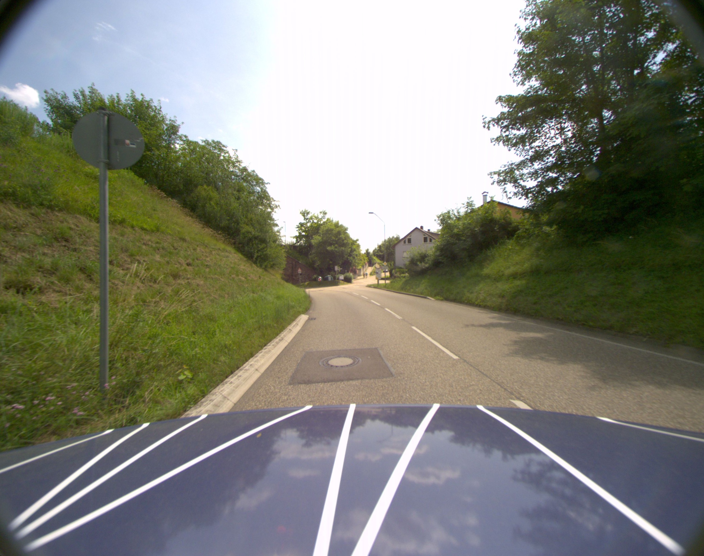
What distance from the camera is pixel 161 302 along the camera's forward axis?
522 cm

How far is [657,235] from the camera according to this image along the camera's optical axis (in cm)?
741

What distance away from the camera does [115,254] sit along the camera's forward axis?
6013 mm

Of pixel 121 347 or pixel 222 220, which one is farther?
pixel 222 220

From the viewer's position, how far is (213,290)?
25.5ft

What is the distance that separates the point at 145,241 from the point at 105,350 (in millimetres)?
6592

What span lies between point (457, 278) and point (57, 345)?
17.4m

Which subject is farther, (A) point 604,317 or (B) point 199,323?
(A) point 604,317

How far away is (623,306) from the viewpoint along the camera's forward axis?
6.40 meters

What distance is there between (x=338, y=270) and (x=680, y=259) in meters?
45.1

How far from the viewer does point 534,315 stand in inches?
338

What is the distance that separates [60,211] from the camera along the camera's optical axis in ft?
18.9

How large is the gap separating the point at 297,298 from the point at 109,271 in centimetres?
922

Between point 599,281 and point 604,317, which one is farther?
point 599,281

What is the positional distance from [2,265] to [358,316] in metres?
9.04

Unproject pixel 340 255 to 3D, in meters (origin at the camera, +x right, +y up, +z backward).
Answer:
(-2.44, 4.68, -46.17)

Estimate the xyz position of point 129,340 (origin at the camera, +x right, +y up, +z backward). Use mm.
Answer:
(-2799, -752, -3093)

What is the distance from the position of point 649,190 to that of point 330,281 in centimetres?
4099

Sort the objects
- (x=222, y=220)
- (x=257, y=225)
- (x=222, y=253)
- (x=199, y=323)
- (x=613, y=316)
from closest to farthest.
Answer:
(x=199, y=323) → (x=613, y=316) → (x=222, y=253) → (x=222, y=220) → (x=257, y=225)

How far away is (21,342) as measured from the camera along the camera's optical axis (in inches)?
110

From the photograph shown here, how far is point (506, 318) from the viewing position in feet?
28.6

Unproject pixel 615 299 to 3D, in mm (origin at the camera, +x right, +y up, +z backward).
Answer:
(7133, -499, -6719)

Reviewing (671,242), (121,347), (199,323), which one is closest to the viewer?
(121,347)
